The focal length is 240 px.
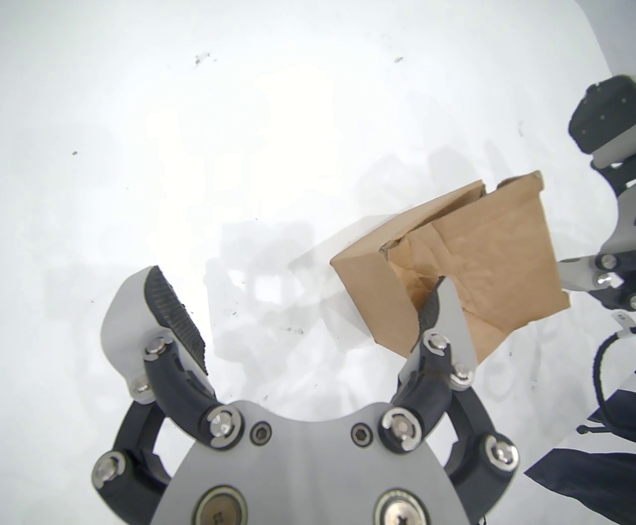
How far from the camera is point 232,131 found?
0.175 metres

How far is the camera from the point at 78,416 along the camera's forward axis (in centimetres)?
14.5

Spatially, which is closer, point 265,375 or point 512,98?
point 265,375

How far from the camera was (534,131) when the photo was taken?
0.826 feet

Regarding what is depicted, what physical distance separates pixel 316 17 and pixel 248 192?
17.0 cm

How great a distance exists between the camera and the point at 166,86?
164 mm

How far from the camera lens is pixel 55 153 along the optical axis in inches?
5.76

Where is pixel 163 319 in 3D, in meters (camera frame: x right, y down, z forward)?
(-0.053, 0.019, 0.084)

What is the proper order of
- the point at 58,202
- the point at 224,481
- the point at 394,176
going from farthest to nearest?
the point at 394,176
the point at 58,202
the point at 224,481

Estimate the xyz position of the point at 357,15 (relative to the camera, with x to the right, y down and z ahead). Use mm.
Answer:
(44, -231, 202)

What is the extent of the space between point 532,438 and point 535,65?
44.3 centimetres

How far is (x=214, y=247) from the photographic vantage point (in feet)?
0.558

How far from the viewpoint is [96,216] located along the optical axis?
5.99 inches

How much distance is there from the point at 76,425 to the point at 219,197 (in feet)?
0.601

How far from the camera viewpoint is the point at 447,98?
223mm

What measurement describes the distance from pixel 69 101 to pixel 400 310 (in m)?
0.260

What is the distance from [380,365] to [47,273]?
250mm

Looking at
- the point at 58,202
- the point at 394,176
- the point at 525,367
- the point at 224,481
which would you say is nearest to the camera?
the point at 224,481

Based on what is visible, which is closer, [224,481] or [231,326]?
[224,481]

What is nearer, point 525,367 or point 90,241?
point 90,241

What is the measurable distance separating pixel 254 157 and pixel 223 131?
2.9cm

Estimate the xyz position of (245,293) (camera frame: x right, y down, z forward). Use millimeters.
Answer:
(-47, 19, 174)

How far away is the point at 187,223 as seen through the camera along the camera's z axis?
0.166 metres
